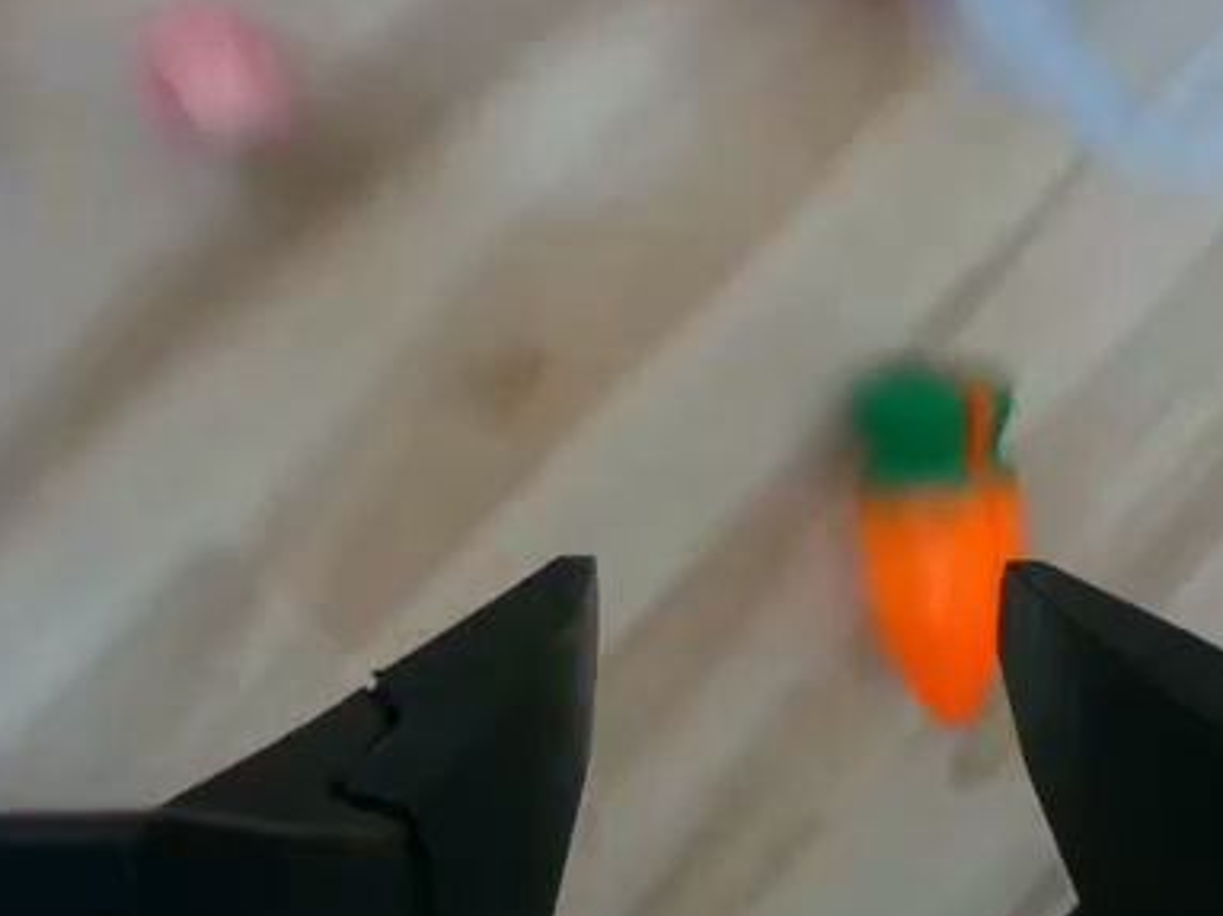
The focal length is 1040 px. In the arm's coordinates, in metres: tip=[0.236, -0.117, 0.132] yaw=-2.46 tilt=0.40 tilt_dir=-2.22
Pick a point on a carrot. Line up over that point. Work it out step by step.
Carrot: pixel (934, 556)
Going straight down, the gripper lands at: (525, 370)
Error right in the picture ≈ 0.090 m
Error up in the picture ≈ -0.047 m
Picture right, in the arm's axes = (cos(yaw), sin(yaw)) = (cos(-2.46), sin(-2.46)) = (-0.777, -0.630)
Picture up, in the arm's axes = (-sin(yaw), cos(yaw)) = (0.630, -0.777)
Move = error right × picture right + error up × picture up = 0.090 × (-0.777, -0.630) + (-0.047) × (0.630, -0.777) = (-0.100, -0.020) m
New position = tip + move = (0.236, -0.117) + (-0.100, -0.020) = (0.136, -0.137) m
Distance to move = √((-0.100)² + (-0.020)²) = 0.102 m
Lined up before moving (within 0.02 m)? 0.102 ≥ 0.02, so no
